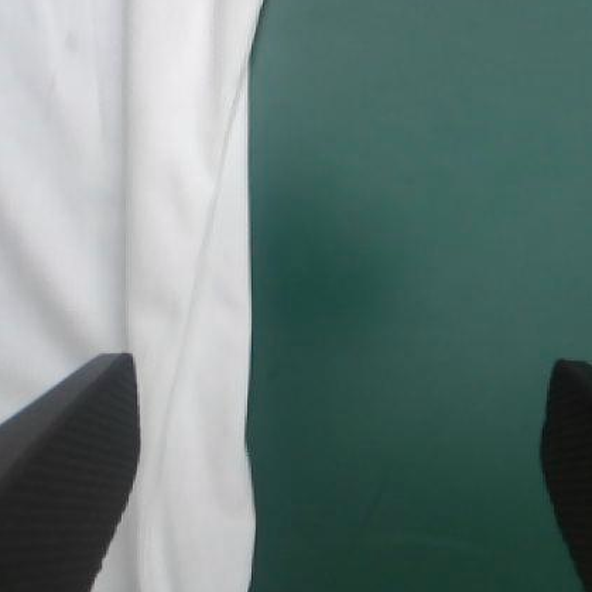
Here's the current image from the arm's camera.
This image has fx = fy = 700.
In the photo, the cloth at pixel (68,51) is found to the left of the gripper.
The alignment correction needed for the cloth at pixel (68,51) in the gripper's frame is 9.5cm to the left and 4.3cm up.
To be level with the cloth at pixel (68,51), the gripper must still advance 14.8cm.
